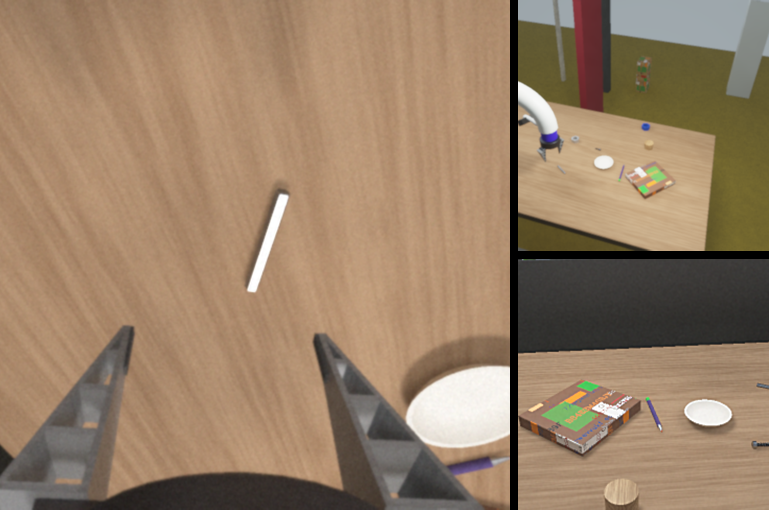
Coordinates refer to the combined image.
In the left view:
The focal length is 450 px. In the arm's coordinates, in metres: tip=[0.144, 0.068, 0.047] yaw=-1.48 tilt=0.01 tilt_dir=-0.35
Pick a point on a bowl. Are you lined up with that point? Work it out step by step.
Bowl: at (471, 405)
Going straight down, the gripper lands at: (218, 220)
Offset right in the picture ≈ 0.166 m
Offset up in the picture ≈ -0.127 m
Picture right, in the arm's axes = (cos(yaw), sin(yaw)) = (cos(-1.48), sin(-1.48)) = (0.091, -0.996)
Picture up, in the arm's axes = (-sin(yaw), cos(yaw)) = (0.996, 0.091)
Move = offset right * picture right + offset up * picture up = 0.166 * (0.091, -0.996) + (-0.127) * (0.996, 0.091) = (-0.111, -0.177) m
New position = tip + move = (0.144, 0.068) + (-0.111, -0.177) = (0.033, -0.109) m
Distance to move = sqrt((-0.111)^2 + (-0.177)^2) = 0.209 m
Lined up (within 0.02 m)? 0.209 >= 0.02, so no
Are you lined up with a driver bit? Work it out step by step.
Driver bit: at (267, 238)
Going straight down, the gripper lands at: (218, 220)
Offset right in the picture ≈ 0.024 m
Offset up in the picture ≈ -0.006 m
Picture right, in the arm's axes = (cos(yaw), sin(yaw)) = (cos(-1.48), sin(-1.48)) = (0.091, -0.996)
Picture up, in the arm's axes = (-sin(yaw), cos(yaw)) = (0.996, 0.091)
Move = offset right * picture right + offset up * picture up = 0.024 * (0.091, -0.996) + (-0.006) * (0.996, 0.091) = (-0.004, -0.024) m
New position = tip + move = (0.144, 0.068) + (-0.004, -0.024) = (0.140, 0.044) m
Distance to move = sqrt((-0.004)^2 + (-0.024)^2) = 0.024 m
Lined up (within 0.02 m)? 0.024 >= 0.02, so no
